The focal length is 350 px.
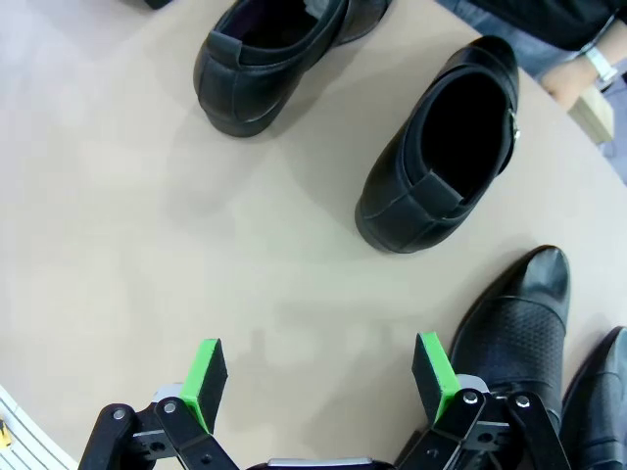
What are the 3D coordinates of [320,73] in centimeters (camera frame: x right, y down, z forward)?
(0.7, -15.2, 29.5)

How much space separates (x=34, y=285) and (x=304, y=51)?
0.28 meters

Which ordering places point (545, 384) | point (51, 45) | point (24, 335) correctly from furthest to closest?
point (51, 45) > point (24, 335) > point (545, 384)

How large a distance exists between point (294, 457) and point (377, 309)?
0.452 feet

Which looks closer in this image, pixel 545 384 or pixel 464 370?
pixel 545 384

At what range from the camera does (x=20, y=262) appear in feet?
0.77

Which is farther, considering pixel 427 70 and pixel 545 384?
pixel 427 70

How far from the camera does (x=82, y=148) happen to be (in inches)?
10.10

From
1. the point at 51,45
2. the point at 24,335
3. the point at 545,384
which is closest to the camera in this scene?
the point at 545,384

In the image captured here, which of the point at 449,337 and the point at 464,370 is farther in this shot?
the point at 449,337

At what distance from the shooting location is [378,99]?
29.9cm

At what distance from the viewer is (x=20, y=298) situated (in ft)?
0.76

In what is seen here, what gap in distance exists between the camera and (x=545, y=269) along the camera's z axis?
270 mm

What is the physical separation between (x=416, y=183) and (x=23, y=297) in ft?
1.05

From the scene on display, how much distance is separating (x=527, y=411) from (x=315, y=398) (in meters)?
0.20

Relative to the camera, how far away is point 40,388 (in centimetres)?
22.1

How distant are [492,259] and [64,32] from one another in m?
0.50

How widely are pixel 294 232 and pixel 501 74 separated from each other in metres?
0.23

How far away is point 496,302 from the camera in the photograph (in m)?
0.27

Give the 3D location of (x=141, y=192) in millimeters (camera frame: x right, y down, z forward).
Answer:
(-136, -41, 259)

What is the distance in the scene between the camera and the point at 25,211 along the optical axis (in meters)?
0.24

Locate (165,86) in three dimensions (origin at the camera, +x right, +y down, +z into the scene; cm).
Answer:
(-13.1, -13.8, 27.5)

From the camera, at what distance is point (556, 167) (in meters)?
0.32
